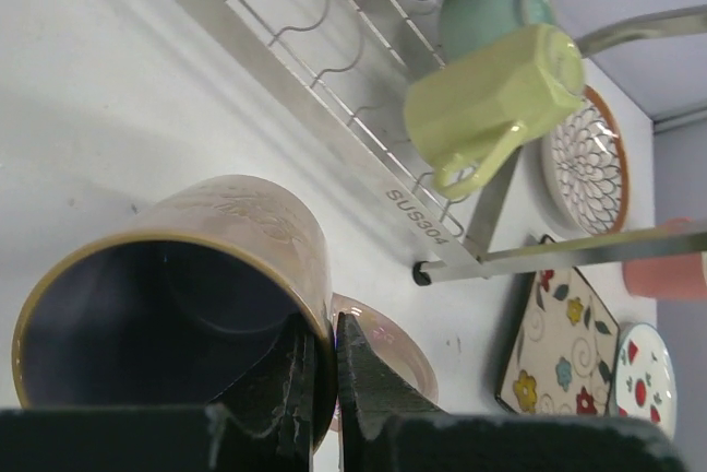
(1) To move the square floral plate at pixel x=556, y=379 off the picture by the shortest route, should it be slid right or left?
[A] right
[B] left
Solution: A
(2) As the camera sees it, on which side, left or right, is the pink mug at pixel x=679, y=276 free to be touched without a sideways swipe also catching the glazed yellow-green ceramic mug at pixel x=502, y=95?
[A] left
[B] right
Solution: B
(3) Say someone nudges the pink mug at pixel x=679, y=276 straight toward the middle of the picture. Would it slide right or left?
[A] left
[B] right
Solution: A
